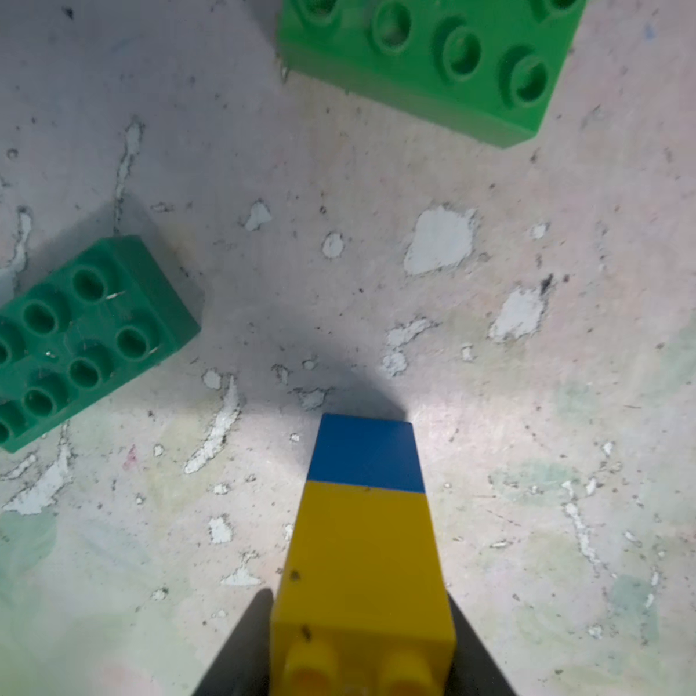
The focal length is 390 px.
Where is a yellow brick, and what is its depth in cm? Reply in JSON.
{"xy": [361, 619], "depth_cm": 6.5}
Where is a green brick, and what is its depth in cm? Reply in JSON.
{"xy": [461, 61], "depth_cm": 8.6}
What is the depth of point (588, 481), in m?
0.150
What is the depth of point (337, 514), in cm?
8.7
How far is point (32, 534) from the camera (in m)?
0.147
